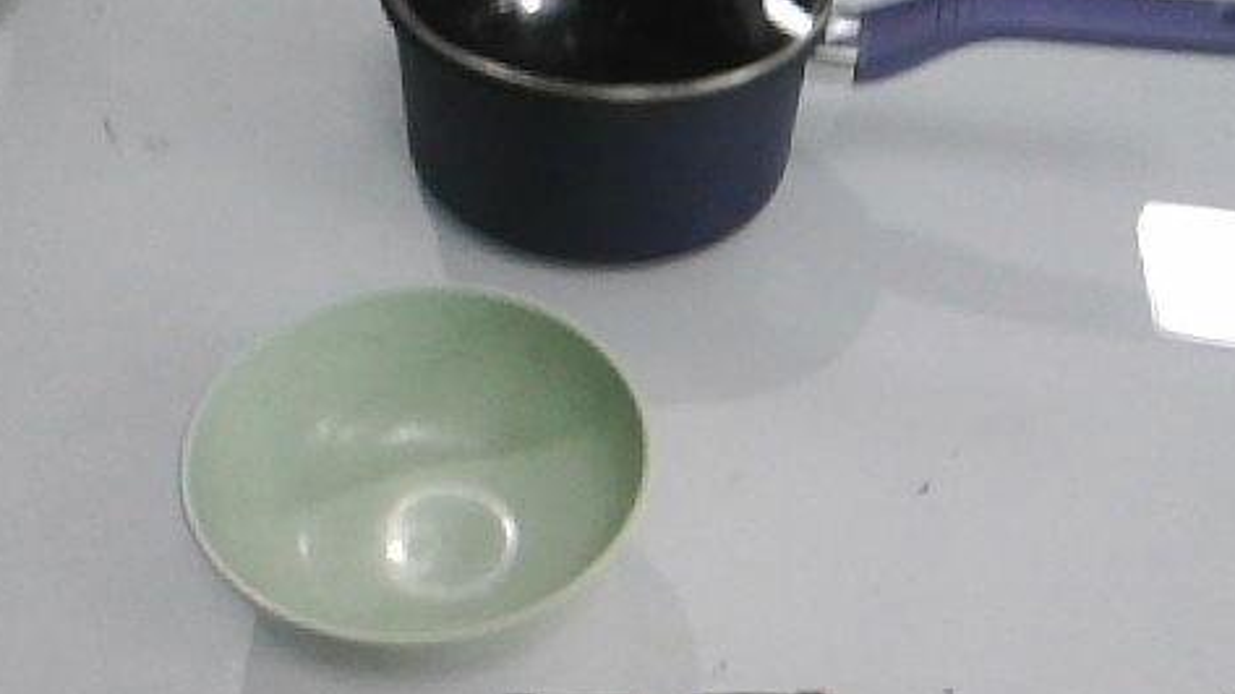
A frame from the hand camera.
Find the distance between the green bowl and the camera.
Roughly 44.3 cm.
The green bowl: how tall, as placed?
It stands 4.6 cm high.
